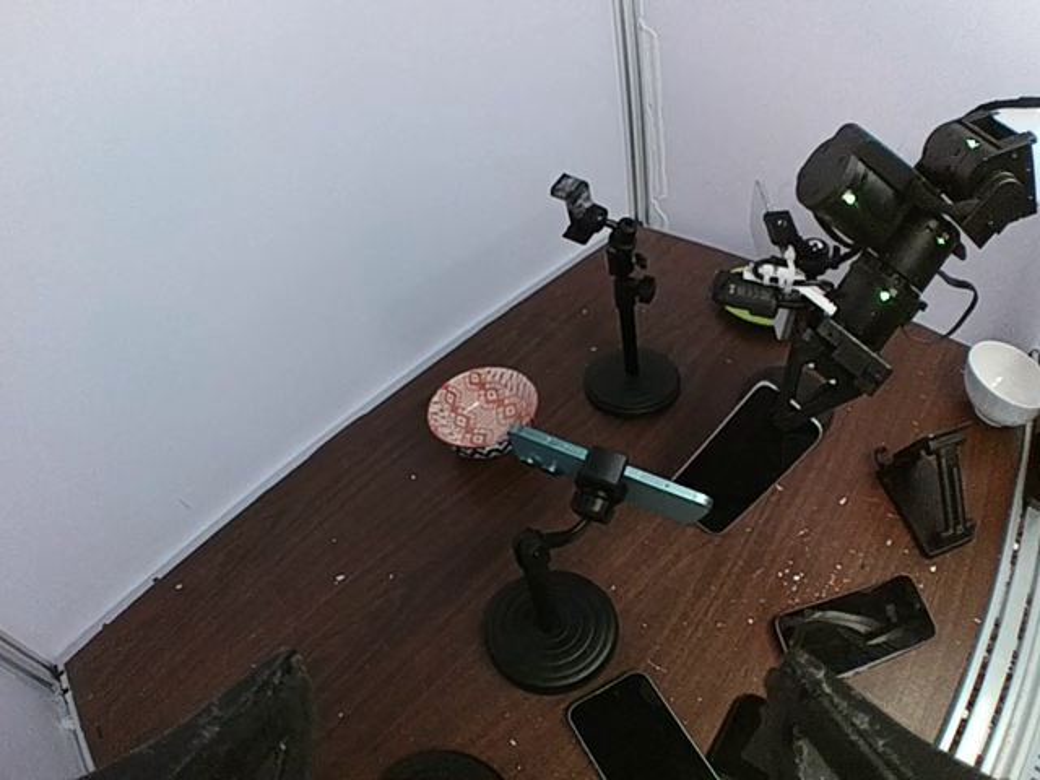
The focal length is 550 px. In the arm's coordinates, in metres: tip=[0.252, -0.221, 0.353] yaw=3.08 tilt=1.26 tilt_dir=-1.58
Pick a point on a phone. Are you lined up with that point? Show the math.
Phone: pixel (857, 629)
Going straight down, the gripper lands: below the image
Gap right in the image ≈ 0.225 m
Gap up in the image ≈ 0.127 m
Image right, in the arm's axes = (cos(yaw), sin(yaw)) = (cos(3.08), sin(3.08)) = (-0.998, 0.062)
Image up, in the arm's axes = (-sin(yaw), cos(yaw)) = (-0.062, -0.998)
Move = gap right × image right + gap up × image up = 0.225 × (-0.998, 0.062) + 0.127 × (-0.062, -0.998) = (-0.232, -0.113) m
Goal = tip + move = (0.252, -0.221) + (-0.232, -0.113) = (0.020, -0.334) m
Distance to move = √((-0.232)² + (-0.113)²) = 0.258 m
Lined up (within 0.02 m)? 0.258 ≥ 0.02, so no
